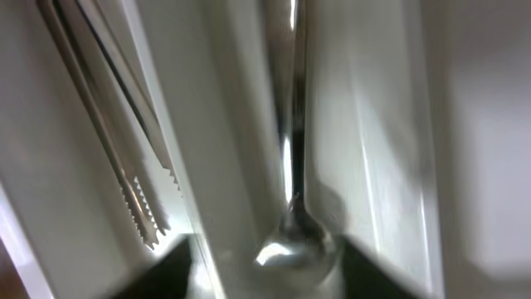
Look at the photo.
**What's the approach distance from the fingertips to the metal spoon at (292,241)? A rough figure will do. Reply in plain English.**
Ignoring sideways offset, the metal spoon at (292,241) is ahead of the fingertips along the approach axis by 6 centimeters.

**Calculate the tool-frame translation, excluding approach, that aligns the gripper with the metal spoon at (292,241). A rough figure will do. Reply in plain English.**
In the end effector's frame, pointing the fingers straight at the metal spoon at (292,241) calls for a shift of 2 centimeters to the right and 5 centimeters down.

